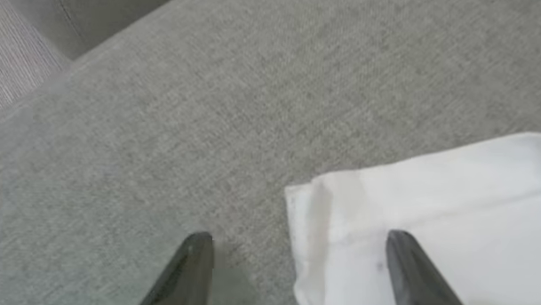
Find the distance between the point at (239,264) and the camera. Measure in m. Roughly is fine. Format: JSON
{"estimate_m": 0.11}
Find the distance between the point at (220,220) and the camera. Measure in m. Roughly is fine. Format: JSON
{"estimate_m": 0.11}
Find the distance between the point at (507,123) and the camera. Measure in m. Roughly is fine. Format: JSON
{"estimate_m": 0.12}
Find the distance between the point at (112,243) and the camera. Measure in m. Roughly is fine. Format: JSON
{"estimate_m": 0.11}
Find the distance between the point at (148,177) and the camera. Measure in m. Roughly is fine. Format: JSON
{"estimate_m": 0.12}
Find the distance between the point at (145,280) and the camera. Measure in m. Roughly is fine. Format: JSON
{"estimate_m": 0.11}
